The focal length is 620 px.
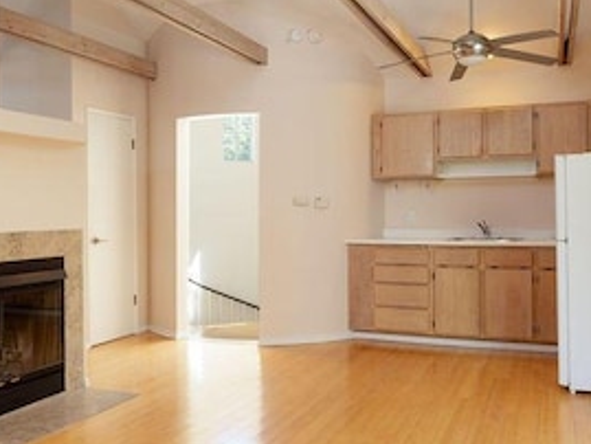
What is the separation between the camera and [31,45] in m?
5.60

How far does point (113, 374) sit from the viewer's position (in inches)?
190

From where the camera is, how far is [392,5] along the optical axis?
570cm

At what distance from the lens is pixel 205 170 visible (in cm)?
764

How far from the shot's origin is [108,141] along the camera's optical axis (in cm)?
601

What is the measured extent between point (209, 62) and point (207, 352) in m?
2.84

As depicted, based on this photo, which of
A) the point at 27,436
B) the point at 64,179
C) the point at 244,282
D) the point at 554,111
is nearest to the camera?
the point at 27,436

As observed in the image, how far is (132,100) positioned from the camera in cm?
626

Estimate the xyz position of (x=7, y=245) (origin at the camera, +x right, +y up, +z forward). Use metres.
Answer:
(-1.79, -0.14, 3.82)

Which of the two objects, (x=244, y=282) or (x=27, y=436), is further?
(x=244, y=282)

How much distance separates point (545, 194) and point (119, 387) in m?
4.27

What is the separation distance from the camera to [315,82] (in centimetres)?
594

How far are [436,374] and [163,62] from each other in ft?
13.3

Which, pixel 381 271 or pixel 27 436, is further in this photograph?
pixel 381 271

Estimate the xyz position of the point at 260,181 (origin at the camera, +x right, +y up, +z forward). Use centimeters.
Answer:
(-34, 40, 596)

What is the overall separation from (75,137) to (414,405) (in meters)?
2.87

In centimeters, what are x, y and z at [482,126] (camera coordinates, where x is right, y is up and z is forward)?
(178, 91, 586)

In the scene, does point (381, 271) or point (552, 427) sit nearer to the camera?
point (552, 427)

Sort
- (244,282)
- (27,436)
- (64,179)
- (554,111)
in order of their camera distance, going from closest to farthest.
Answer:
(27,436) → (64,179) → (554,111) → (244,282)

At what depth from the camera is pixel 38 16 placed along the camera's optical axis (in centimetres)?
555

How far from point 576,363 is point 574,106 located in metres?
2.44

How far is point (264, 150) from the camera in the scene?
592 cm

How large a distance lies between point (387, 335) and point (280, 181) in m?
1.82
